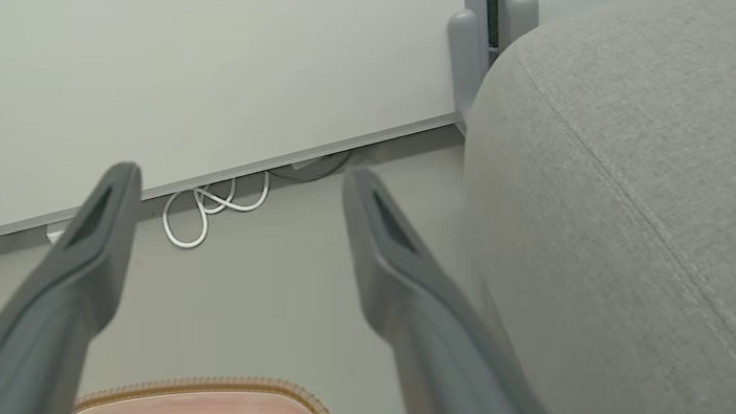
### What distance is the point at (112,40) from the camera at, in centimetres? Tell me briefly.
The depth of the point at (112,40) is 63.1 cm.

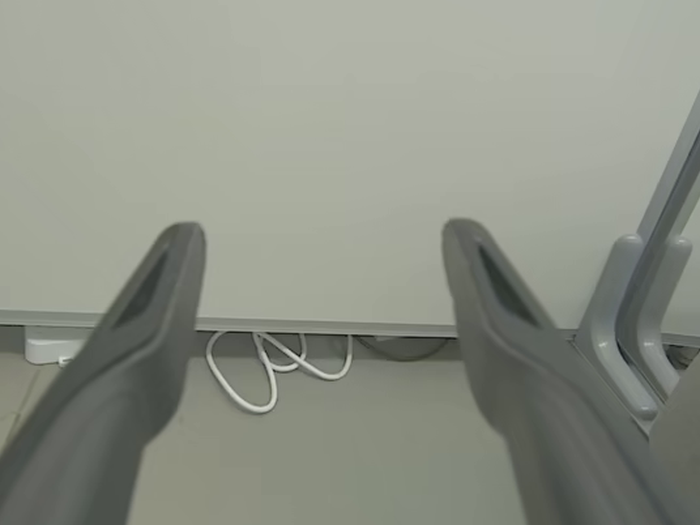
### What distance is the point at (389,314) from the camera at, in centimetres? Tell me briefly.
The depth of the point at (389,314) is 85.1 cm.

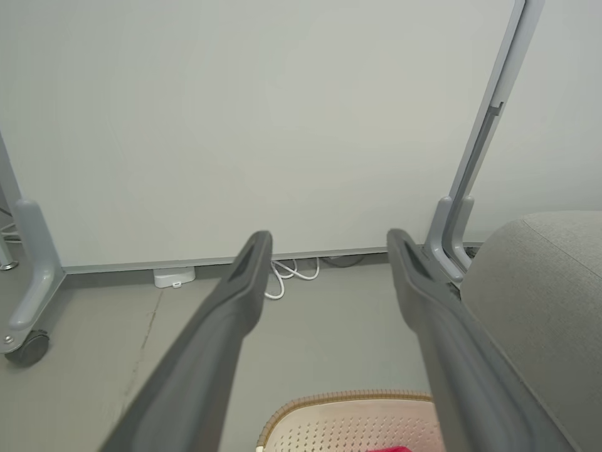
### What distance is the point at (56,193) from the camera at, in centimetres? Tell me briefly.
The depth of the point at (56,193) is 63.2 cm.

